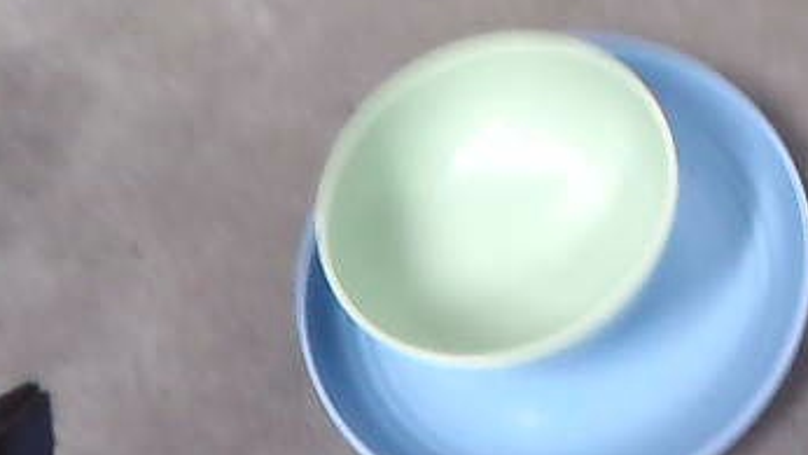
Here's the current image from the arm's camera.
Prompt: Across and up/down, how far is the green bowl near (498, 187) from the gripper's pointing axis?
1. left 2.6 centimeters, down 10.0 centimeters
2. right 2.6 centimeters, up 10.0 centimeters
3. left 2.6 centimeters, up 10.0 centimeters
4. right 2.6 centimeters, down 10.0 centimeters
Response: 4

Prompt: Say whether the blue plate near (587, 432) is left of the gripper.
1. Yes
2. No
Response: 2

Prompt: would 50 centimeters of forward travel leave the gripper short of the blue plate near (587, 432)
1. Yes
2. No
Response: 2

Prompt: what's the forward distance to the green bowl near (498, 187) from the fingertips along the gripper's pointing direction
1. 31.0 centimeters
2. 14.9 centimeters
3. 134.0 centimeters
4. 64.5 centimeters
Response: 1

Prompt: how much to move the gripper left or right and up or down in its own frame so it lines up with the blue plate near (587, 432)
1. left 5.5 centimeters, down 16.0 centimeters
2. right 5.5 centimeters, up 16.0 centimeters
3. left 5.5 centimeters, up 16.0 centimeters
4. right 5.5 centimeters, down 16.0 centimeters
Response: 4

